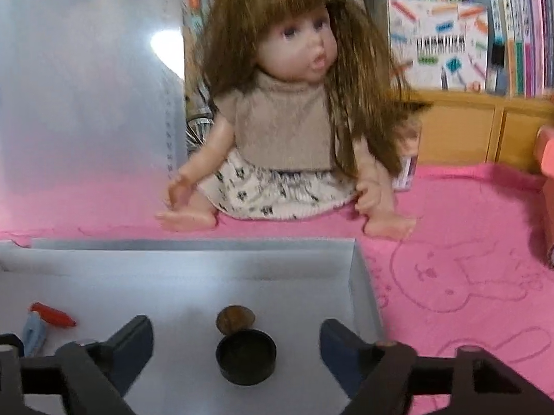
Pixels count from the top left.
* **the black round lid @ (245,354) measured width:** 1.3in
